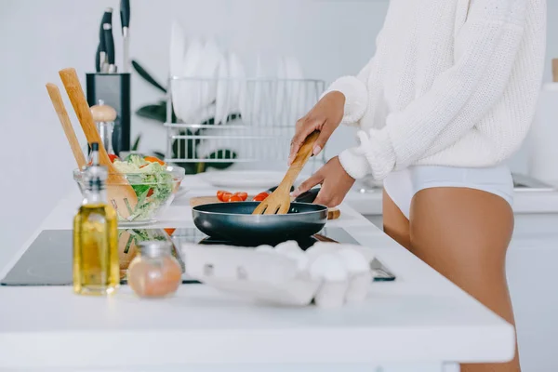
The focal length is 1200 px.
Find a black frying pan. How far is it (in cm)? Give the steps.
Location: (260, 224)
Edge pixels: (193, 222), (326, 219)
Size in pixels = sqrt((326 - 193)^2 + (222 - 219)^2) = 133 px
Actual size ≈ 22.8 cm
Distance from the camera = focal length * actual size / size in pixels = 1200 * 22.8 / 133 = 205.7 cm
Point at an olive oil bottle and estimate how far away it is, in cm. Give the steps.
Location: (96, 236)
Edge pixels: (94, 143), (96, 294)
Size in pixels = sqrt((96 - 94)^2 + (294 - 143)^2) = 151 px
Actual size ≈ 22.1 cm
Distance from the camera = focal length * actual size / size in pixels = 1200 * 22.1 / 151 = 175.6 cm
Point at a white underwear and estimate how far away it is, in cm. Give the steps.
Location: (446, 179)
Edge pixels: (383, 185), (511, 179)
Size in pixels = sqrt((511 - 383)^2 + (185 - 179)^2) = 128 px
Actual size ≈ 25.6 cm
Distance from the camera = focal length * actual size / size in pixels = 1200 * 25.6 / 128 = 240.0 cm
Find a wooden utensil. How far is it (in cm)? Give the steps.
Location: (88, 127)
Edge pixels: (64, 70), (129, 215)
Size in pixels = sqrt((129 - 64)^2 + (215 - 70)^2) = 159 px
Actual size ≈ 30.6 cm
Distance from the camera = focal length * actual size / size in pixels = 1200 * 30.6 / 159 = 230.9 cm
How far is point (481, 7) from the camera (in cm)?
222.3
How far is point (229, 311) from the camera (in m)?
1.720
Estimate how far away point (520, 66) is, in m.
2.348
